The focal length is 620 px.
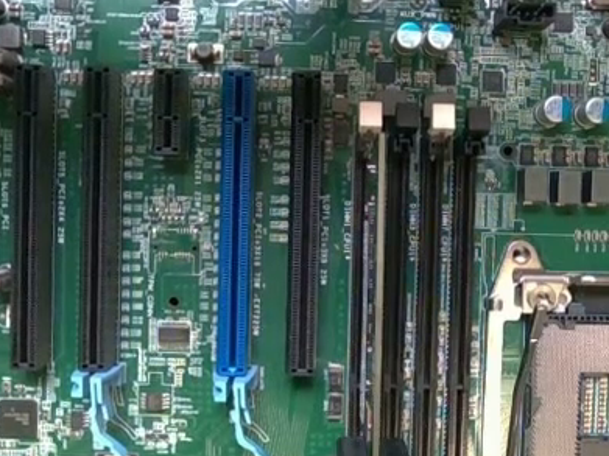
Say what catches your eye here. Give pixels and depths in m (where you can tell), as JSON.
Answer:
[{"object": "CPU socket", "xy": [603, 400], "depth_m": 0.189}, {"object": "ram", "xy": [377, 313]}, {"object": "white latch", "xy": [368, 115], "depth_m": 0.171}]

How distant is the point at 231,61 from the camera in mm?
190

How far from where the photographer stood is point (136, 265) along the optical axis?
191 millimetres

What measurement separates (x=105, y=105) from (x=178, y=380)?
8.7 cm

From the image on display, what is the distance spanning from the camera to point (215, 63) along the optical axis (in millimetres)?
190

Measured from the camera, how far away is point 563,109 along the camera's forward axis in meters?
0.181

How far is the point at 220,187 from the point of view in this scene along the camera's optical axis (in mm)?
183

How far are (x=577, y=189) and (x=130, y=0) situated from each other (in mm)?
149

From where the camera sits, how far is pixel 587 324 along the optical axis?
0.188 metres

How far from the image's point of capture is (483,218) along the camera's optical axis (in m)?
0.190

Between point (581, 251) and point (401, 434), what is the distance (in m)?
0.081

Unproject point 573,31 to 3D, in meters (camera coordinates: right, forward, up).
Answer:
(0.085, 0.188, 0.062)

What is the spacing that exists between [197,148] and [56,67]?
50mm

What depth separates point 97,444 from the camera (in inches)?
7.53

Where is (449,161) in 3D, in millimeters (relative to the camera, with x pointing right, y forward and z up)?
(45, 187, 21)
